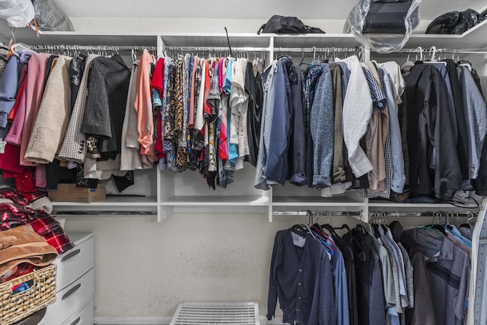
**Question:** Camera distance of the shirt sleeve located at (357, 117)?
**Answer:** About 1.38 m from the camera.

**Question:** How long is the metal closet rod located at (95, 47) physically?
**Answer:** Somewhere around 0.77 m.

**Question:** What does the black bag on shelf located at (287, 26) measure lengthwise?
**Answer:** I'd say 0.38 m.

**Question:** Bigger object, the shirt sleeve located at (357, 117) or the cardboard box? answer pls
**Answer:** I think the shirt sleeve.

